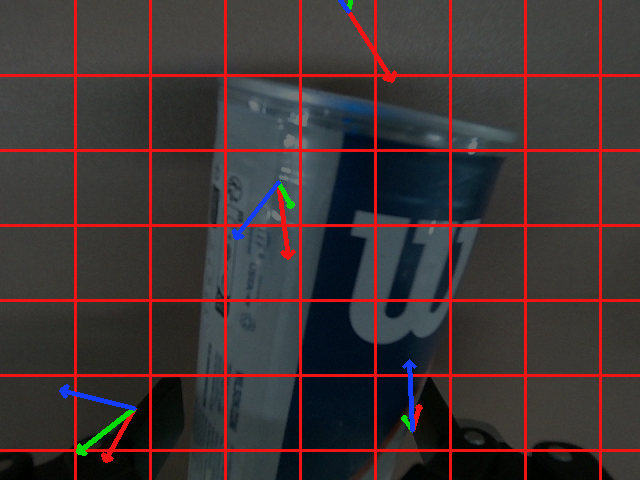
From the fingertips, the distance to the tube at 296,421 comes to 0.063m.
